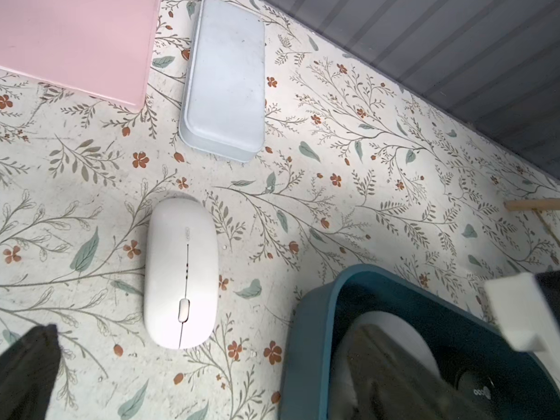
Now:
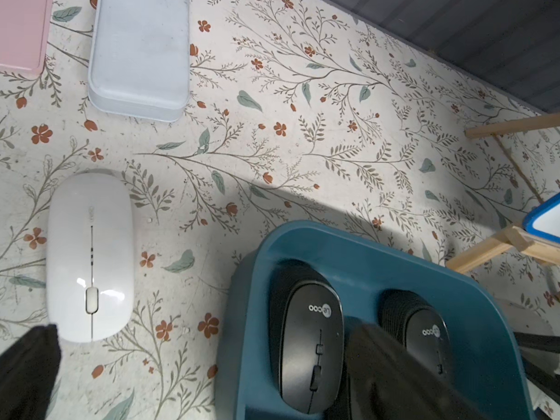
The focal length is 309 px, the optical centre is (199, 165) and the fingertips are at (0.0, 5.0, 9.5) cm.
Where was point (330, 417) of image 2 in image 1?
out of view
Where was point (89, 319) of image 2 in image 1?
[179, 328]
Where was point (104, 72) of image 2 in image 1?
[197, 114]
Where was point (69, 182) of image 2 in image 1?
[164, 204]
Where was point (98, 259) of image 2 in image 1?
[191, 274]
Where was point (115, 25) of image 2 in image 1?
[206, 76]
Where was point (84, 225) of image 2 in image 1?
[181, 243]
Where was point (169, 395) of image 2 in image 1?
[238, 412]
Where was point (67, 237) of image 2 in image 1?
[165, 251]
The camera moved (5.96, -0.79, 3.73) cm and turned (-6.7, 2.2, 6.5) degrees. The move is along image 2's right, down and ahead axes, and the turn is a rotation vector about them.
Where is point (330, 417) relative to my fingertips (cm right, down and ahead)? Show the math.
Same point in image 1: out of view, so can't triangulate
Depth by eye ~ 23.5 cm
Right of the camera ~ 10.0 cm
Down from the camera ~ 18.0 cm
From the fingertips = (right, down, depth) - fingertips = (10.0, 18.0, 23.5) - (0.0, 5.0, 9.5) = (10.0, 13.0, 14.0) cm
Between the fingers? no
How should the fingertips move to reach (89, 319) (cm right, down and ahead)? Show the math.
Same point in image 1: (179, 328)
Lens distortion: small
Corrected for the turn = (179, 328) rotated by (6.7, -2.2, -6.5) degrees = (184, 286)
Parallax in x = 184 - 89 = 95 px
Pixels from centre = 184 - 199 = -15 px
Depth = (focal length * move right - pixels from centre * move ahead) / parallax = (309 * 5.96 - (-15) * 3.73) / 95 = (1841.64 - (-55.95)) / 95 = 1897.59 / 95 = 20.0 cm
Right of the camera ~ -7.1 cm
Down from the camera ~ 9.4 cm
From the fingertips = (right, down, depth) - fingertips = (-7.1, 9.4, 20.0) - (0.0, 5.0, 9.5) = (-7.1, 4.4, 10.5) cm
Between the fingers? no
